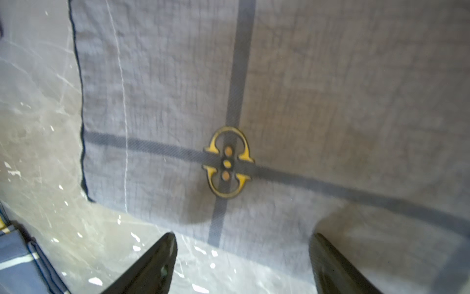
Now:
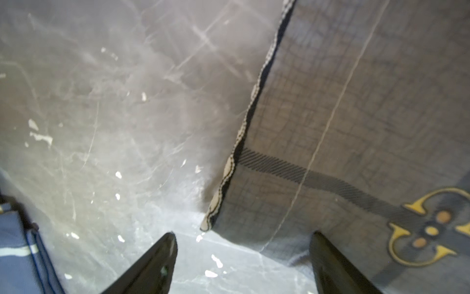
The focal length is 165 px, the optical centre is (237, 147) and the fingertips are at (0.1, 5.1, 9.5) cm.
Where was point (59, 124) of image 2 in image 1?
[19, 160]
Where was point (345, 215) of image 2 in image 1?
[176, 168]
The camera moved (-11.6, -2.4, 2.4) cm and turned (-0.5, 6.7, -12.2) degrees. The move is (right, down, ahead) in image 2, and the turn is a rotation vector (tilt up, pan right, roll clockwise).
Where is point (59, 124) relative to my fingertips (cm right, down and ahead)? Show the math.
Match in image 1: (19, 160)
Lens distortion: small
With the camera's turn undone = (19, 160) rotated by (0.5, -6.7, 12.2) degrees = (-41, 103)
Shift in x = -41 − 59 = -100 px
Pixels from centre = -41 − 237 = -278 px
Depth = (focal length × move right − pixels from centre × move ahead) / shift = (165 × (-11.6) − (-278) × 2.4) / (-100) = (-1914 − (-667.2)) / (-100) = -1246.8 / (-100) = 12.5 cm
Right of the camera ≈ -13.6 cm
Down from the camera ≈ -1.6 cm
From the fingertips = (right, down, depth) − fingertips = (-13.6, -1.6, 12.5) − (0.1, 5.1, 9.5) = (-13.7, -6.7, 3.0) cm
Would closing now pinch that exact spot? no
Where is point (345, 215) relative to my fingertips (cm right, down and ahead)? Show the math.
Match in image 1: (176, 168)
Lens distortion: small
With the camera's turn undone = (176, 168) rotated by (0.5, -6.7, 12.2) degrees = (150, 151)
Shift in x = 150 − 345 = -195 px
Pixels from centre = 150 − 237 = -87 px
Depth = (focal length × move right − pixels from centre × move ahead) / shift = (165 × (-11.6) − (-87) × 2.4) / (-195) = (-1914 − (-208.8)) / (-195) = -1705.2 / (-195) = 8.7 cm
Right of the camera ≈ 5.7 cm
Down from the camera ≈ 3.3 cm
From the fingertips = (right, down, depth) − fingertips = (5.7, 3.3, 8.7) − (0.1, 5.1, 9.5) = (5.6, -1.8, -0.8) cm
Would closing now pinch that exact spot? no
